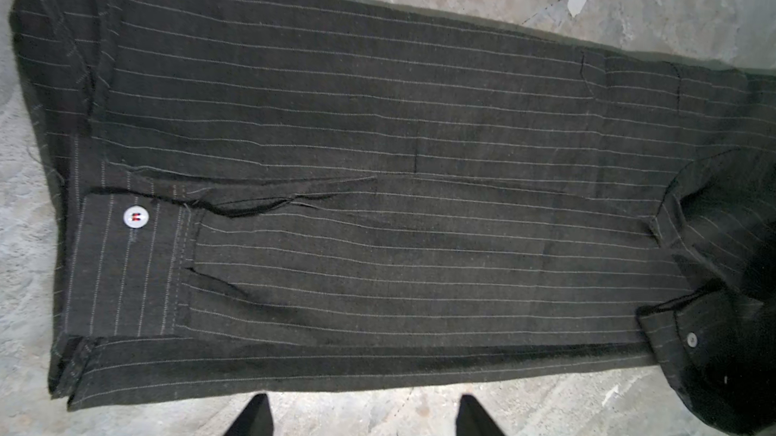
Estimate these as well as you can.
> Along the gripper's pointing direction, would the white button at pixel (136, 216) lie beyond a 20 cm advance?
no
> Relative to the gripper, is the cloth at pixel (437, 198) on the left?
no
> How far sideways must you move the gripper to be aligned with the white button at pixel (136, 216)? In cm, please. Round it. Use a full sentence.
Compared with the fingertips, the white button at pixel (136, 216) sits off to the side by 12 cm left.
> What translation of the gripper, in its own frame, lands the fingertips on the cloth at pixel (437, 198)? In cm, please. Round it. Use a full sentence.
Using the gripper's own axes, the move from the fingertips to the cloth at pixel (437, 198) is 6 cm right, 3 cm down and 17 cm forward.
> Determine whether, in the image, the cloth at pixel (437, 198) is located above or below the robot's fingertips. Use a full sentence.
The cloth at pixel (437, 198) appears above the robot's fingertips in the image.
